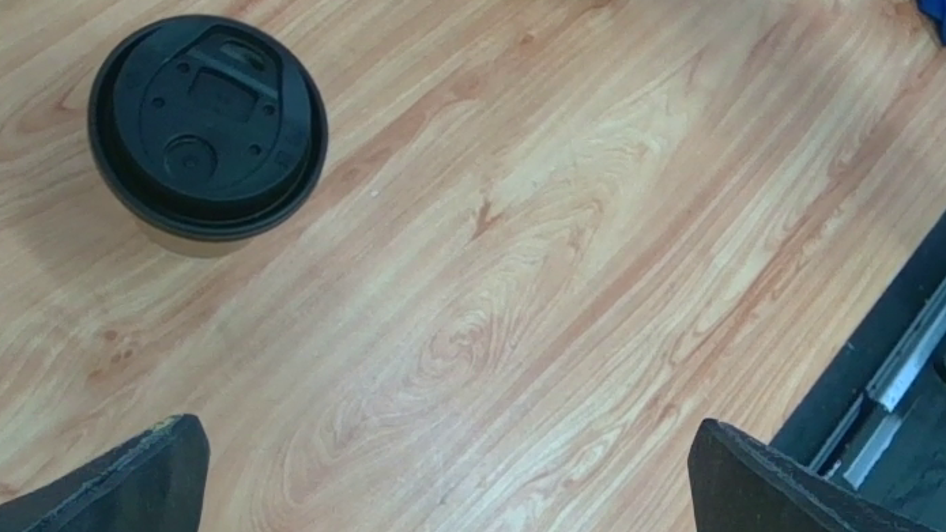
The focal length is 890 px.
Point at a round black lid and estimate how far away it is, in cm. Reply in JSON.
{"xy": [206, 109], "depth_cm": 32.5}
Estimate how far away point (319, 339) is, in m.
0.43
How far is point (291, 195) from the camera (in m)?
0.34
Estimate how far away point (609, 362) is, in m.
0.48
